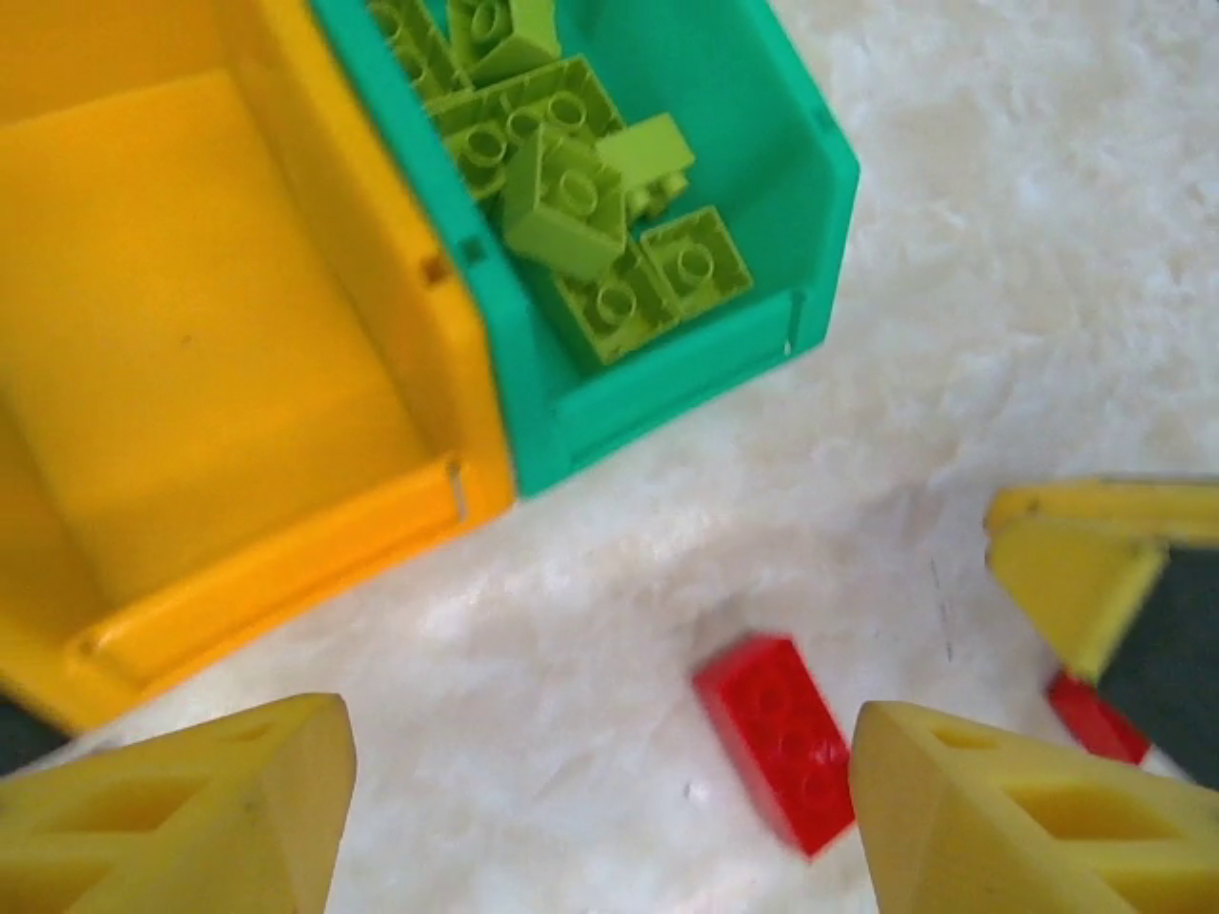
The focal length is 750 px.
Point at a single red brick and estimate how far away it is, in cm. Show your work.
Position in the image: (772, 739)
Opposite edges: (733, 646), (834, 838)
Span in pixels = √((834 - 733)² + (838 - 646)²) = 217 px
True span ≈ 6.7 cm
Distance from the camera = focal length × true span / span in pixels = 750 × 6.7 / 217 = 23.2 cm
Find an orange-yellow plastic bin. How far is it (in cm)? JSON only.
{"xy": [212, 324], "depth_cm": 22.5}
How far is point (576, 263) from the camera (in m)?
0.225
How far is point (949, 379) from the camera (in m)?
0.310
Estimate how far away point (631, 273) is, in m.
0.244
